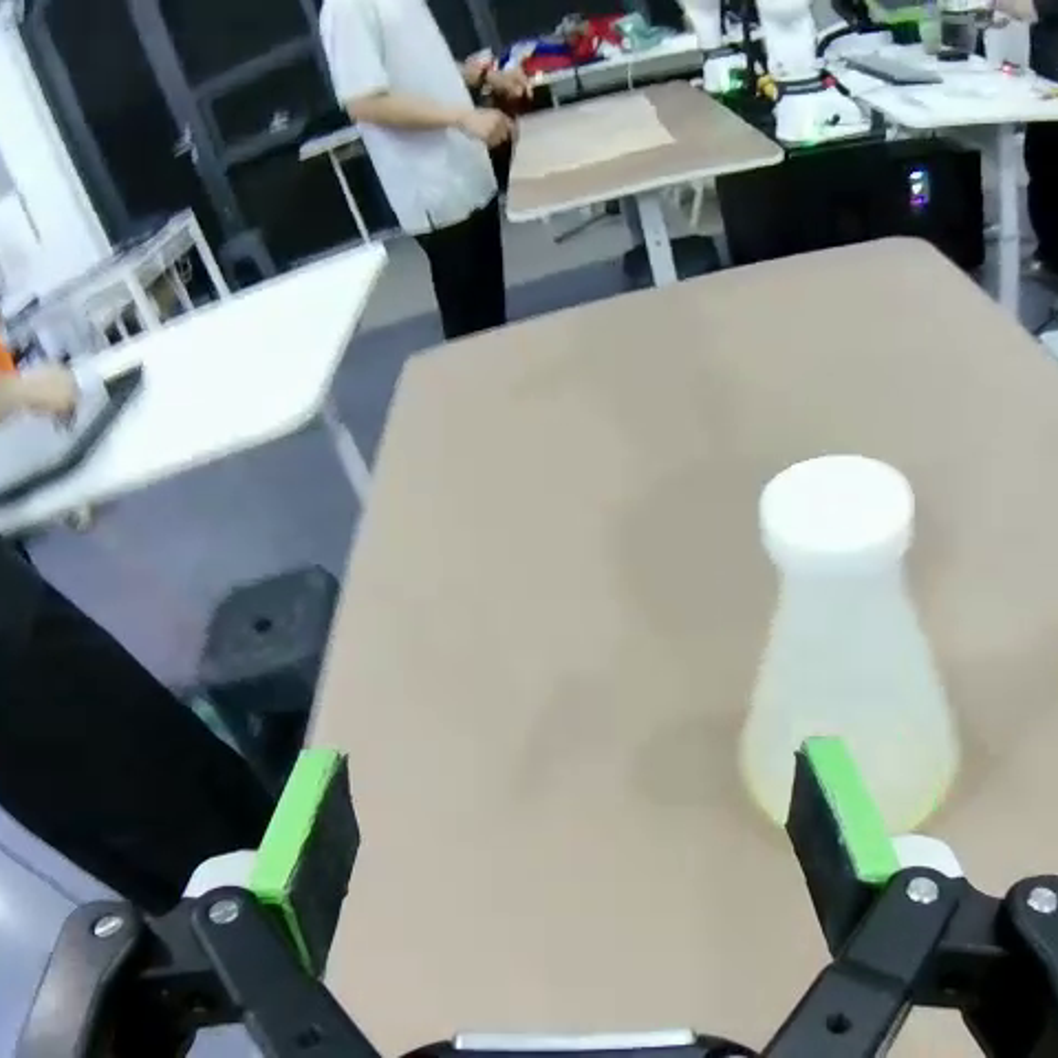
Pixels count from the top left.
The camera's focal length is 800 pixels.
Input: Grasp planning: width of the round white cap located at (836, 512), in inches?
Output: 2.0in
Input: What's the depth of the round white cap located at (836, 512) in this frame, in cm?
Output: 25.5cm
